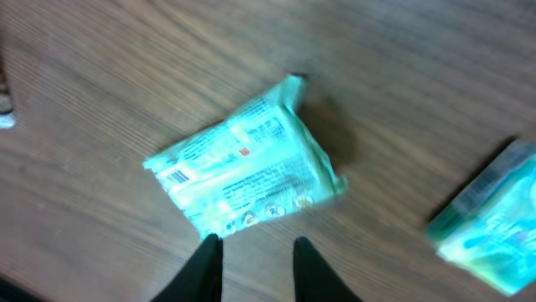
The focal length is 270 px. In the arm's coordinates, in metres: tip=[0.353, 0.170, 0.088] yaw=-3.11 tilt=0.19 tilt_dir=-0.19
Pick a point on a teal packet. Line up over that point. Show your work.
Teal packet: pixel (244, 173)
Going straight down, the gripper lands at: (288, 168)
Error right in the picture ≈ -0.025 m
Error up in the picture ≈ -0.006 m
Picture right, in the arm's axes = (cos(yaw), sin(yaw)) = (cos(-3.11), sin(-3.11)) = (-1.000, -0.032)
Picture up, in the arm's axes = (-sin(yaw), cos(yaw)) = (0.032, -1.000)
Move = error right × picture right + error up × picture up = -0.025 × (-1.000, -0.032) + (-0.006) × (0.032, -1.000) = (0.025, 0.007) m
Goal = tip + move = (0.353, 0.170) + (0.025, 0.007) = (0.378, 0.177) m
Distance to move = √(0.025² + 0.007²) = 0.026 m
Lined up already (within 0.02 m)? 0.026 ≥ 0.02, so no
